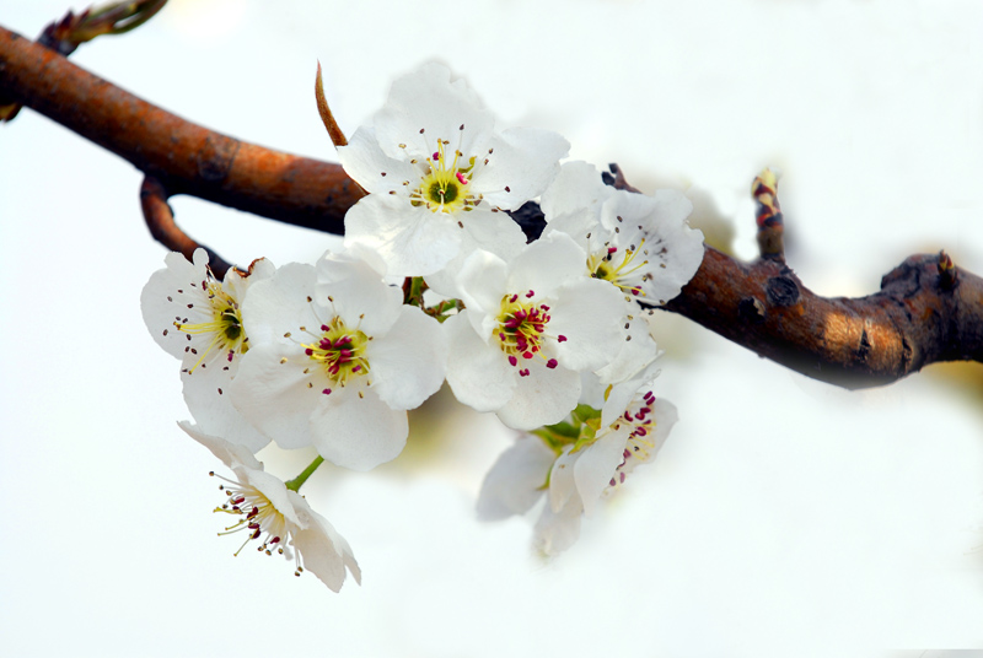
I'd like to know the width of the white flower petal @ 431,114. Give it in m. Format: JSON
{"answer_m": 0.015}
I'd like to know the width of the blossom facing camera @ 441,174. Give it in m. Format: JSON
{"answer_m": 0.030}
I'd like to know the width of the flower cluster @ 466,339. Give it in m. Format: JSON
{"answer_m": 0.068}
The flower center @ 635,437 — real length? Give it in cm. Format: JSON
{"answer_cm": 1.5}
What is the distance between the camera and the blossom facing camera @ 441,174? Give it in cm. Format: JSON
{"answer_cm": 11.8}
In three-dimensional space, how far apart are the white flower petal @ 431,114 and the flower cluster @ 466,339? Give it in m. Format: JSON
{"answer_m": 0.032}
